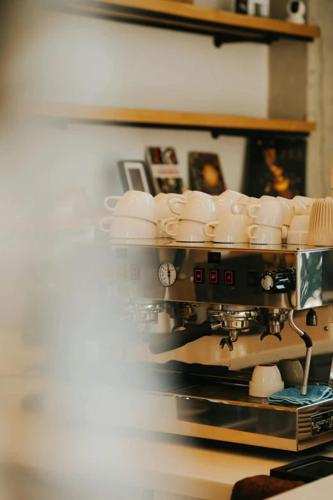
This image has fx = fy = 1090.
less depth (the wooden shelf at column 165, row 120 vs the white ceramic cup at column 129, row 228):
the white ceramic cup
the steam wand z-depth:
2.4 metres
